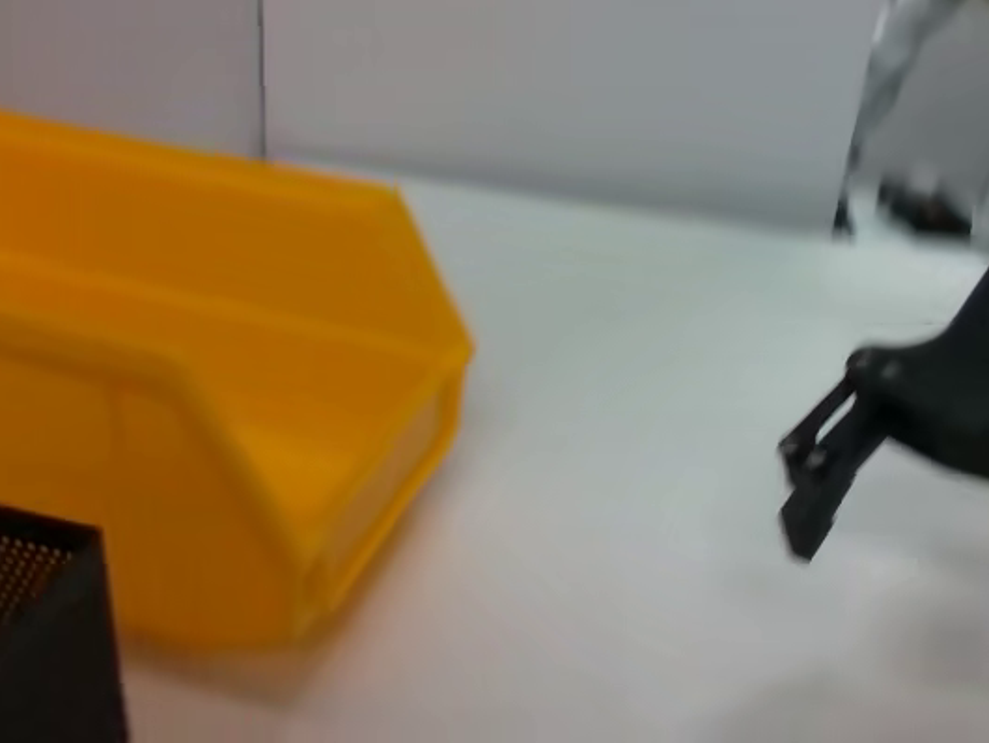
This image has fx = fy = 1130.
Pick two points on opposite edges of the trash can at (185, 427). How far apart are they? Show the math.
Actual span ≈ 17.4 cm
Endpoints: (144, 644), (238, 158)
Span in the image = √((238 − 144)² + (644 − 158)²) = 495 px
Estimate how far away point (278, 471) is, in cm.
44.8
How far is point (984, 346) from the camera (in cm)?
35.2
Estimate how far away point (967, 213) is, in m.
2.16
